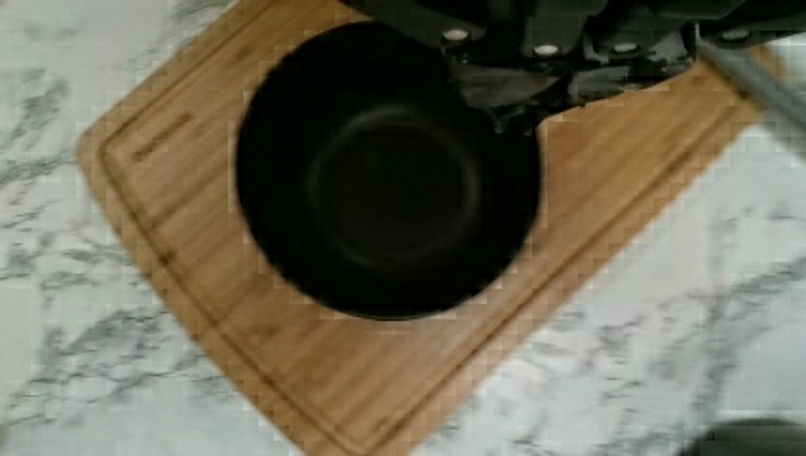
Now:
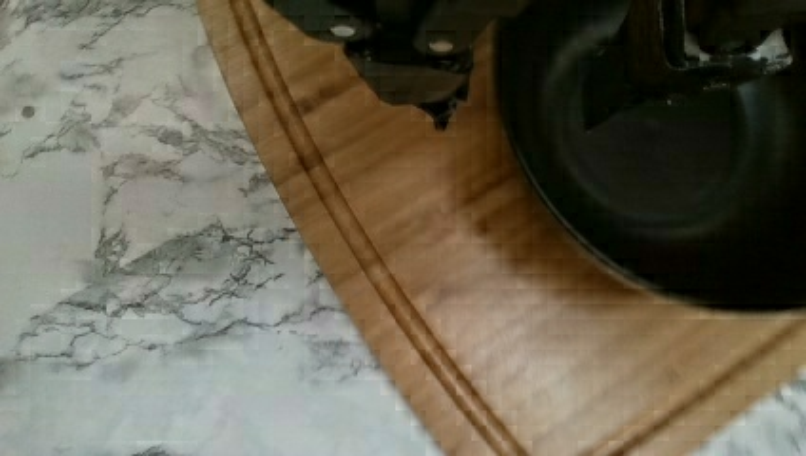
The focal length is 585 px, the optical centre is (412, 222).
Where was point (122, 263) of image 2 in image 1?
[63, 347]
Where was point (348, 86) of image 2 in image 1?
[186, 200]
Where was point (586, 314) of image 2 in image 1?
[369, 328]
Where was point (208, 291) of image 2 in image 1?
[121, 357]
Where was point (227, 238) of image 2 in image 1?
[127, 319]
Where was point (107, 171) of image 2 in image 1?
[43, 286]
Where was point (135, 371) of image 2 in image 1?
[83, 419]
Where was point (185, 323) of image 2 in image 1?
[111, 381]
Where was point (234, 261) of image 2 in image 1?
[134, 334]
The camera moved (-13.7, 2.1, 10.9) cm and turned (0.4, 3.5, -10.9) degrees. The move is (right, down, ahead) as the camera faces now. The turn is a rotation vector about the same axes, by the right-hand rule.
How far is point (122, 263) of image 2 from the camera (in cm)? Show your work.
Match in image 1: (63, 347)
Lens distortion: small
Without the rotation = (63, 347) rotated by (-0.4, -3.5, 10.9) degrees = (-6, 282)
Disparity in x = -6 - 122 = -128 px
Pixels from centre = -6 - 412 = -418 px
Depth = (focal length * move right - pixels from centre * move ahead) / disparity = (585 * (-13.7) - (-418) * 10.9) / (-128) = (-8014.5 - (-4556.2)) / (-128) = -3458.3 / (-128) = 27.0 cm
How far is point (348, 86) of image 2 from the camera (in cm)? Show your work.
Match in image 1: (186, 200)
Lens distortion: small
Without the rotation = (186, 200) rotated by (-0.4, -3.5, 10.9) degrees = (152, 157)
Disparity in x = 152 - 348 = -196 px
Pixels from centre = 152 - 412 = -260 px
Depth = (focal length * move right - pixels from centre * move ahead) / disparity = (585 * (-13.7) - (-260) * 10.9) / (-196) = (-8014.5 - (-2834)) / (-196) = -5180.5 / (-196) = 26.4 cm
